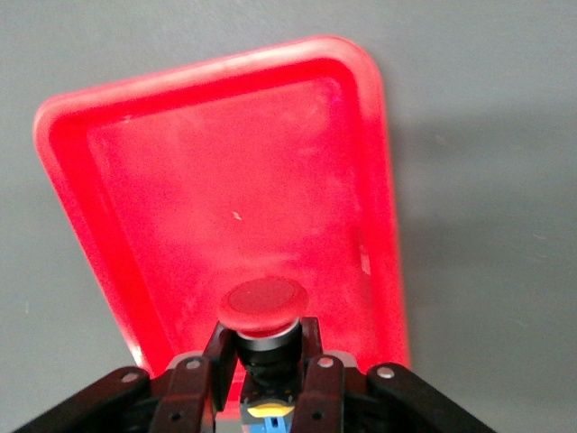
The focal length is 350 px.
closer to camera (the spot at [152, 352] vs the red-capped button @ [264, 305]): red-capped button @ [264, 305]
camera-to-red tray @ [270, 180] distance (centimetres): 29
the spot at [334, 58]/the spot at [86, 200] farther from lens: spot at [86, 200]
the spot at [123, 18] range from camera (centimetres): 25
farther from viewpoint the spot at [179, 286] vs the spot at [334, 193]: spot at [179, 286]
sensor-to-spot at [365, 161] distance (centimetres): 25
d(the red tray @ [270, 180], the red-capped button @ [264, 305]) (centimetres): 16
